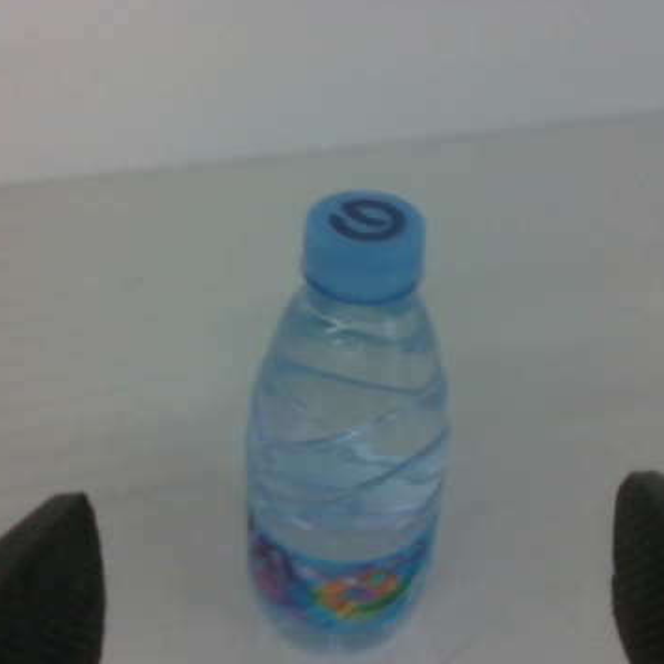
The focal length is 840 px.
Robot, how far forward along the approach axis is the bottle at (x=354, y=441) from your fingertips?

10.2cm

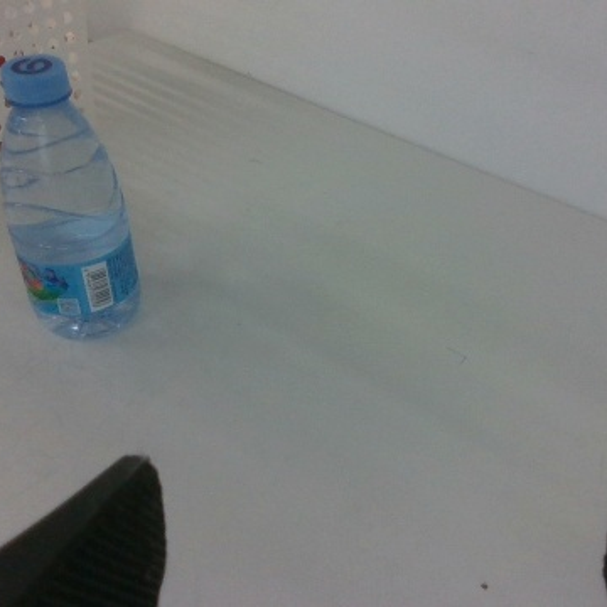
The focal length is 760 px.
Robot, how far forward along the approach axis is the bottle from your fingertips?

29.8cm

